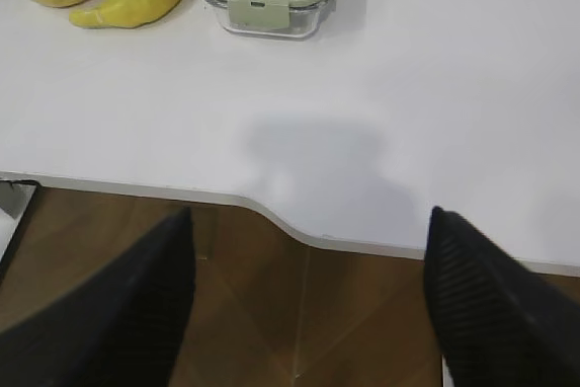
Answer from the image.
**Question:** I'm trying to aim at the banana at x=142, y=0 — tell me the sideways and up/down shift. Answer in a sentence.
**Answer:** Pointing the fingers straight at the banana at x=142, y=0 calls for a shift of 12.8 cm left and 1.0 cm up.

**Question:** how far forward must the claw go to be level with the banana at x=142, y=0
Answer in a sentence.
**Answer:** Counting only the direction the gripper points, the banana at x=142, y=0 is ahead of the jaw tips by 31.5 cm.

